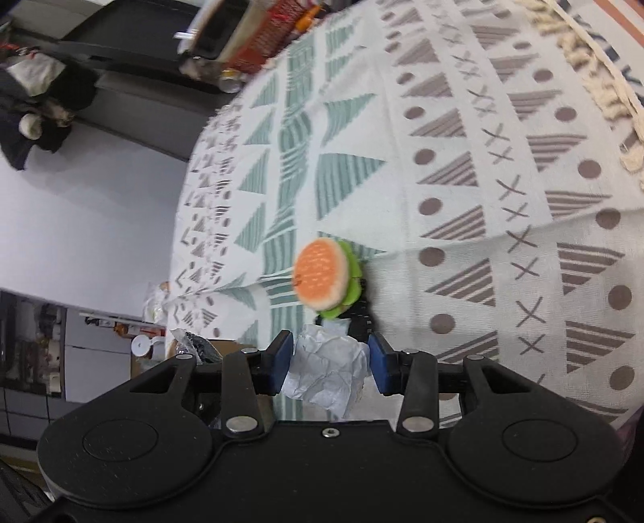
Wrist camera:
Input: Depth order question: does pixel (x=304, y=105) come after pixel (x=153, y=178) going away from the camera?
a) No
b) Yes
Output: a
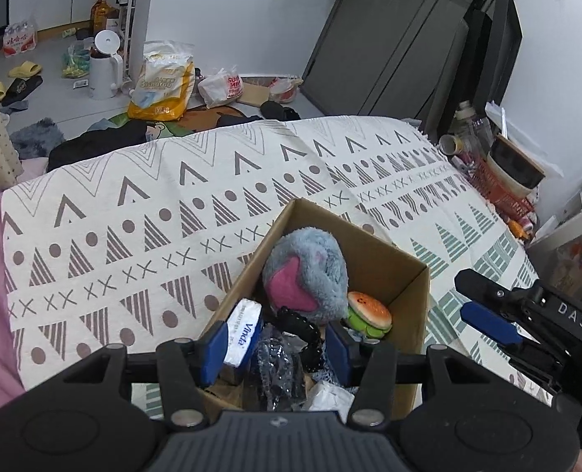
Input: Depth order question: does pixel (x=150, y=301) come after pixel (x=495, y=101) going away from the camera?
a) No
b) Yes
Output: a
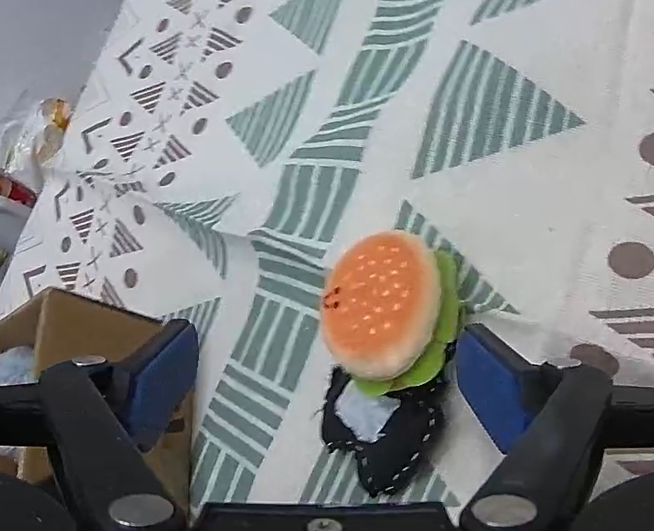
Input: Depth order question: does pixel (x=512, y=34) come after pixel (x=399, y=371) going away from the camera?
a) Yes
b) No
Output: a
